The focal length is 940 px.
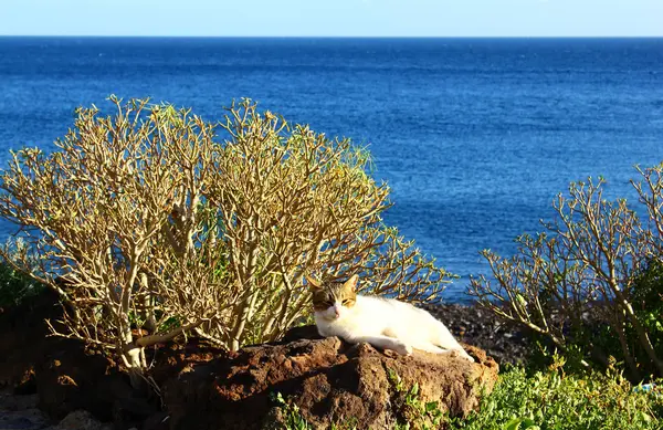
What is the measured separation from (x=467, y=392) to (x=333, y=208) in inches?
81.0

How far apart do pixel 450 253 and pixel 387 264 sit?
1425cm

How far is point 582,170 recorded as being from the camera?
36.0 m

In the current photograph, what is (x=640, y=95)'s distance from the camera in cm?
7769

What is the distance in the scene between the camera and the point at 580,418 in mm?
6305

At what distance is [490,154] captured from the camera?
40.6 metres

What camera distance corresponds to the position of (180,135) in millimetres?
8484

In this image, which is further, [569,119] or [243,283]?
[569,119]

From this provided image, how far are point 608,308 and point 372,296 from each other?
434 centimetres

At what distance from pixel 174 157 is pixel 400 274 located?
2570 millimetres

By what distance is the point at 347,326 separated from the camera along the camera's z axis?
22.1ft

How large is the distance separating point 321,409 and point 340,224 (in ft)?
8.01

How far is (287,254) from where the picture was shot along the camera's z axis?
8.14 metres

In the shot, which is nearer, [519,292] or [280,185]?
[280,185]

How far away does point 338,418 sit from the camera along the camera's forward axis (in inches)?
231

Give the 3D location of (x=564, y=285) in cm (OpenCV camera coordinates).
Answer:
(265, 80, 1075)

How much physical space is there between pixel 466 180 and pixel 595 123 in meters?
24.0

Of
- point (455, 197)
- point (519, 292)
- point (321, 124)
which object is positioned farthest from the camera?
point (321, 124)

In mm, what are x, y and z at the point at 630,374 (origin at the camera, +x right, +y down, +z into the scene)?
(3306, 1760, 10445)

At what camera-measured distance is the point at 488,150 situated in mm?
41656

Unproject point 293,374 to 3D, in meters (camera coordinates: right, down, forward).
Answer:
(-0.25, 1.06, 6.30)

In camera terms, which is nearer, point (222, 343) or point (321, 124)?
point (222, 343)

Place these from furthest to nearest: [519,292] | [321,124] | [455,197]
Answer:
[321,124]
[455,197]
[519,292]
